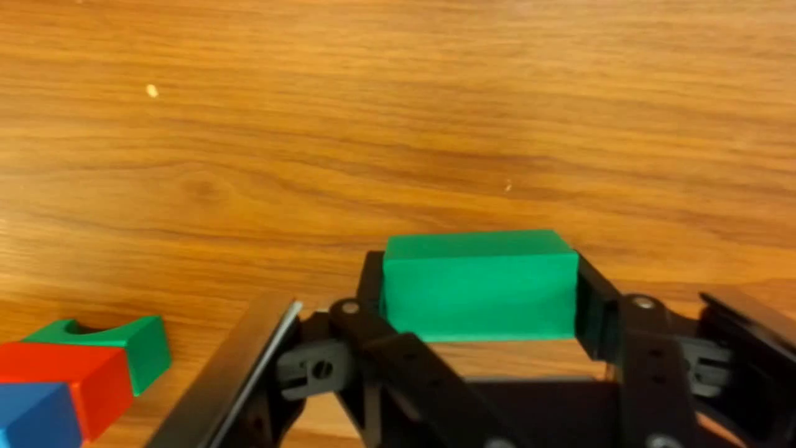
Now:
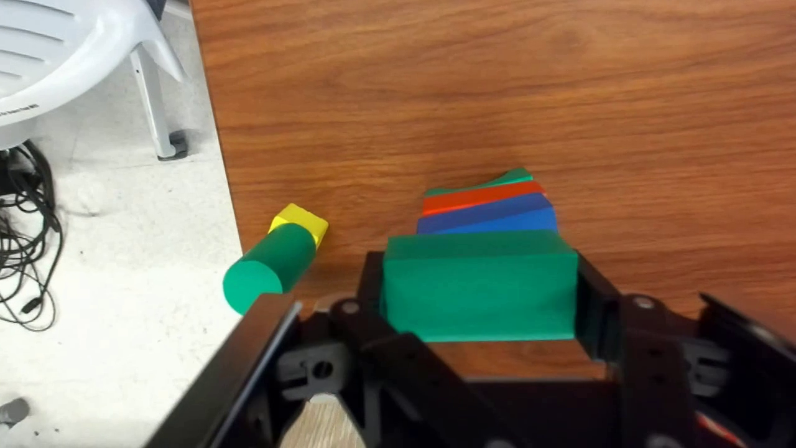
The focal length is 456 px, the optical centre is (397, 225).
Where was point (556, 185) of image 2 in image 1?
[196, 341]
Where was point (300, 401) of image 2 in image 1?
on the gripper
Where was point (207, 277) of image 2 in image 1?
hidden
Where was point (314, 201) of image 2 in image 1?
out of view
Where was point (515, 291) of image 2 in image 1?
moved
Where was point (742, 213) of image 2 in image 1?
hidden
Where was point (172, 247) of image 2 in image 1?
hidden
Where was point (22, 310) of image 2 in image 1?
out of view
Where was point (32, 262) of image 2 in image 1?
out of view
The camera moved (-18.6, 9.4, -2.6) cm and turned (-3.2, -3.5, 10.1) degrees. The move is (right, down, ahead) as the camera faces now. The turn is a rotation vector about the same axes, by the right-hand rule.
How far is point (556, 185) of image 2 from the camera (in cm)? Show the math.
Same point in image 1: (196, 341)
Lens distortion: small
Without the rotation = (196, 341) rotated by (3.2, 3.5, -10.1) degrees = (251, 342)
Shift in x = 251 - 556 = -305 px
Pixels from centre = 251 - 397 = -146 px
Depth = (focal length * move right - pixels from centre * move ahead) / shift = (456 * (-18.6) - (-146) * (-2.6)) / (-305) = (-8481.6 - 379.6) / (-305) = -8861.2 / (-305) = 29.1 cm
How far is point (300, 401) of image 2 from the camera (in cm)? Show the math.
Same point in image 1: it moves with the camera, so can't triangulate
Depth by eye: about 11.6 cm
